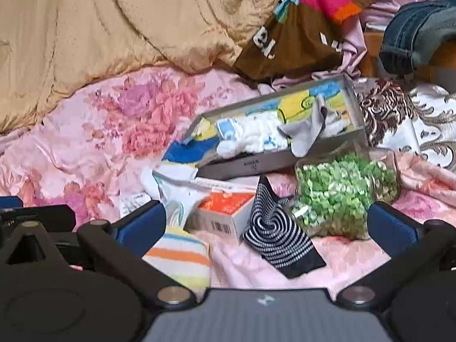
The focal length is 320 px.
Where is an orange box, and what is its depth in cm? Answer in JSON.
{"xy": [225, 210], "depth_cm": 37.5}
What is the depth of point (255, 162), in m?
0.494
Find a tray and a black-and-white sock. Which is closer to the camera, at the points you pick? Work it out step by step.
Tray: at (250, 164), depth ≈ 49.7 cm
Black-and-white sock: at (280, 234), depth ≈ 33.5 cm
Compare the depths: 33.5 < 49.7
Closer to the camera: black-and-white sock
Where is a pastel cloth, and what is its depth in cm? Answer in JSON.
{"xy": [178, 257], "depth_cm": 23.8}
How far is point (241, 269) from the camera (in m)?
0.318
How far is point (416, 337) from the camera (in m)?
0.040
